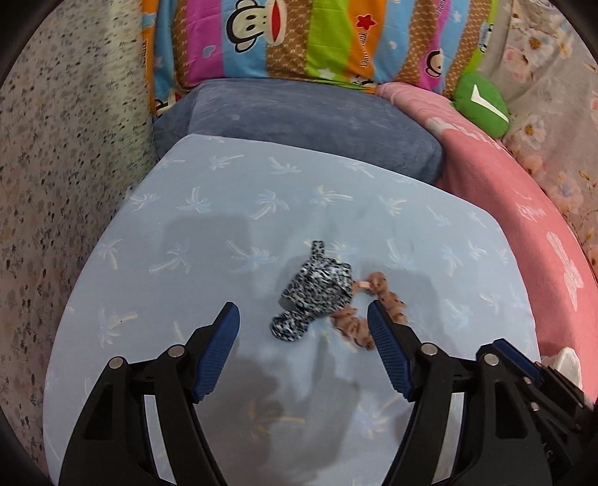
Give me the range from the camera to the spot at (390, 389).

Approximately 0.165 meters

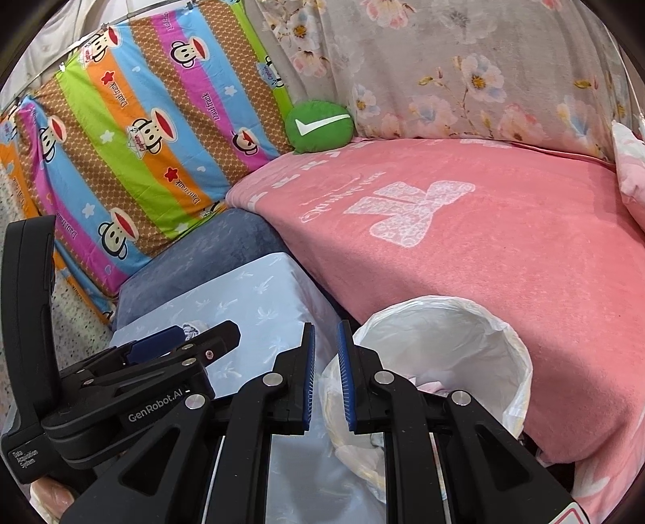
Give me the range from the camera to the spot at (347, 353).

Approximately 0.097 meters

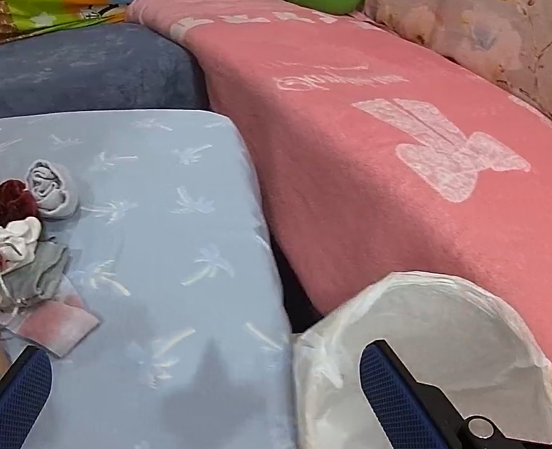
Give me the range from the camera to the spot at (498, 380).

Approximately 0.312 meters

